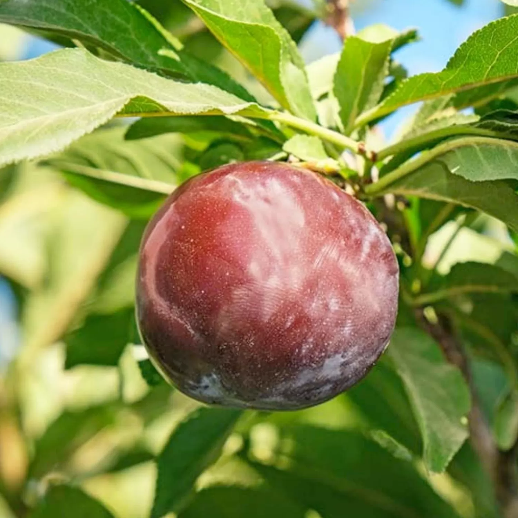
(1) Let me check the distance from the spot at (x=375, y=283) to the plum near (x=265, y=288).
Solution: 2.7 cm.
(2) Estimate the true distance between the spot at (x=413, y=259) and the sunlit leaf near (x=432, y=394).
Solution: 5.1 cm.
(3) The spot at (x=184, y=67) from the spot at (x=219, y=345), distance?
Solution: 7.9 cm.
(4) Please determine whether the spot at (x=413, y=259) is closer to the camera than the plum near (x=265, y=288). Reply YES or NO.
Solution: NO.
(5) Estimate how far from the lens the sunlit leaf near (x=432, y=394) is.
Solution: 33.6 cm.
